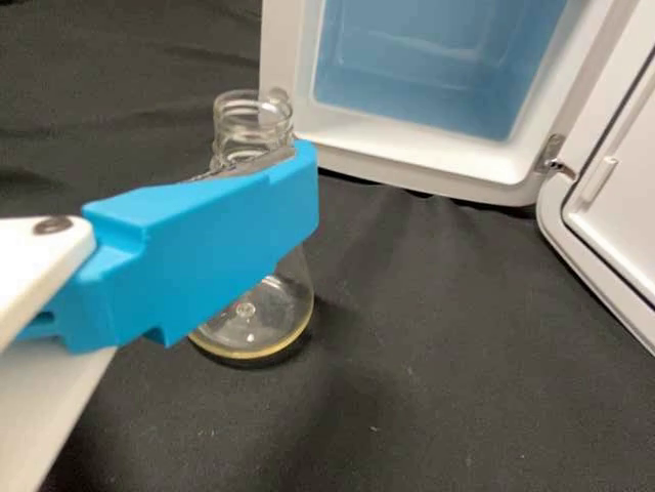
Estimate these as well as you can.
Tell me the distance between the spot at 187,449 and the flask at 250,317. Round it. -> 8cm
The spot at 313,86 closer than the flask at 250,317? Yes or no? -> no
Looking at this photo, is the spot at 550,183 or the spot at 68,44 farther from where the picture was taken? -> the spot at 68,44
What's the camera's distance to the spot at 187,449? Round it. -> 21cm
